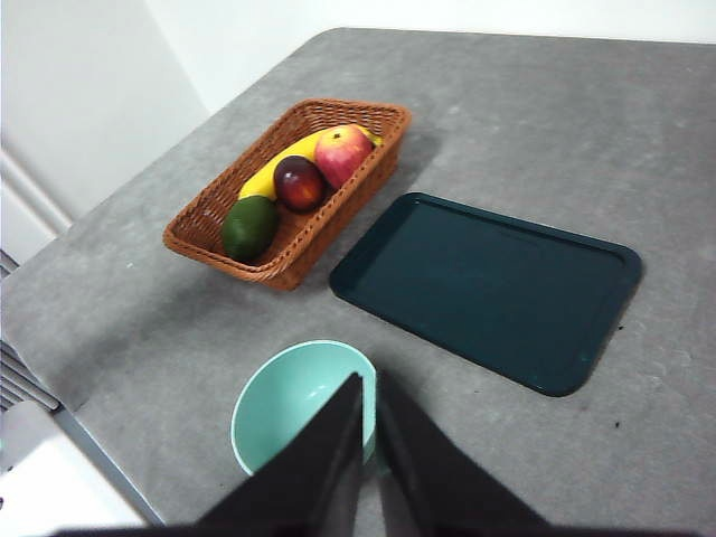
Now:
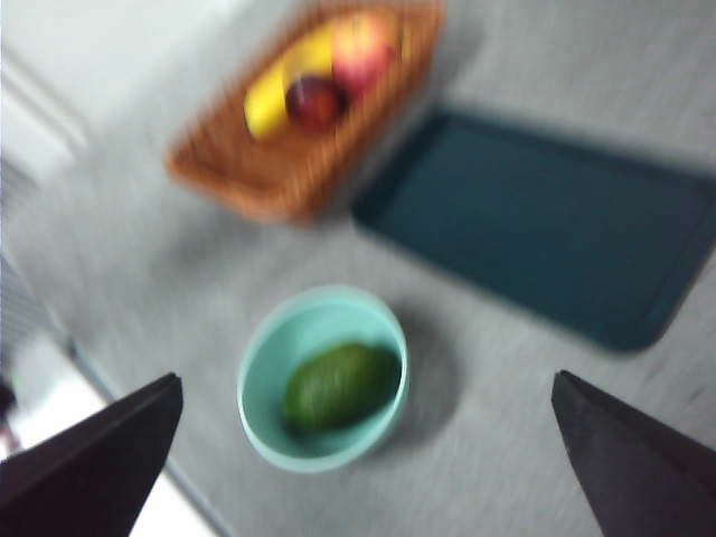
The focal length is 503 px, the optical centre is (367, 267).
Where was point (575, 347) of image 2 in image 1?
[520, 389]
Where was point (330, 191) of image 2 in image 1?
[311, 260]
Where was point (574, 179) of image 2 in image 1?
[515, 253]
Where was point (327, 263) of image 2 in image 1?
[308, 322]
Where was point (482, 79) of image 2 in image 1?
[439, 171]
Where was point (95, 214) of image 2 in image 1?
[87, 279]
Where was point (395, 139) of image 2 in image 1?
[367, 217]
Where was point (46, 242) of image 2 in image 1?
[37, 304]
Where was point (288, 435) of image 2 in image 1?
hidden
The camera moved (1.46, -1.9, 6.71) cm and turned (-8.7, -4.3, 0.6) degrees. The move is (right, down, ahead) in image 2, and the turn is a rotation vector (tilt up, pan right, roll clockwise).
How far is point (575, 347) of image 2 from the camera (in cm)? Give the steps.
In image 1: (520, 389)
Lens distortion: small
Corrected for the turn = (520, 389) rotated by (8.7, 4.3, -0.6) degrees = (559, 311)
Shift in y = 311 - 347 = -36 px
Pixels from centre = 311 - 267 = 44 px
Depth = (focal length * move down - pixels from centre * move ahead) / shift = (503 * (-1.9) - 44 * 6.71) / (-36) = (-955.7 - 295.24) / (-36) = -1250.94 / (-36) = 34.7 cm
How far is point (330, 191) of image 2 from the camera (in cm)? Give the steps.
In image 1: (311, 260)
Lens distortion: small
Corrected for the turn = (311, 260) rotated by (8.7, 4.3, -0.6) degrees = (348, 183)
Shift in x = 348 - 330 = 18 px
Pixels from centre = 348 - 367 = -19 px
Depth = (focal length * move right - pixels from centre * move ahead) / shift = (503 * 1.46 - (-19) * 6.71) / 18 = (734.38 - (-127.49)) / 18 = 861.87 / 18 = 47.9 cm
